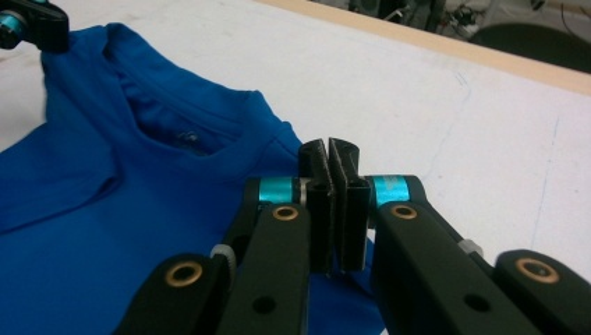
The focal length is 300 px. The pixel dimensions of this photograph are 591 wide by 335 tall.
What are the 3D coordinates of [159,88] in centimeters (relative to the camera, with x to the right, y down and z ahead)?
(-8.7, -5.0, 19.3)

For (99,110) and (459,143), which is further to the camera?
(459,143)

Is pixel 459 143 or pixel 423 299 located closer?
pixel 423 299

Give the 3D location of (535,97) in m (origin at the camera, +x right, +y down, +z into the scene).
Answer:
(0.217, -0.063, 0.270)

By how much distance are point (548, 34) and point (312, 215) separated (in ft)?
3.46

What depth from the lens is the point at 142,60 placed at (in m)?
0.20

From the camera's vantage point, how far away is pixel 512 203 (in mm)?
200

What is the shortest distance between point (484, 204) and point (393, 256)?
0.17 m

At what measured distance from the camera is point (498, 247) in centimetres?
18.1

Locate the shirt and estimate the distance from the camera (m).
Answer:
(105,189), 0.206 m

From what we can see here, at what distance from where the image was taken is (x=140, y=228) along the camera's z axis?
191 mm

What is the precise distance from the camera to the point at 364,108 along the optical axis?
26.8 cm

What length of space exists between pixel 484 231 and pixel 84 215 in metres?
0.26

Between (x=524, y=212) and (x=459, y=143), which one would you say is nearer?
(x=524, y=212)

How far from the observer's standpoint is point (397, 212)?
0.07 metres

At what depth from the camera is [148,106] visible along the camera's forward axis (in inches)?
7.75

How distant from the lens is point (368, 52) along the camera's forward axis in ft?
1.08

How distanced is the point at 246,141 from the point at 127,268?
0.10 meters
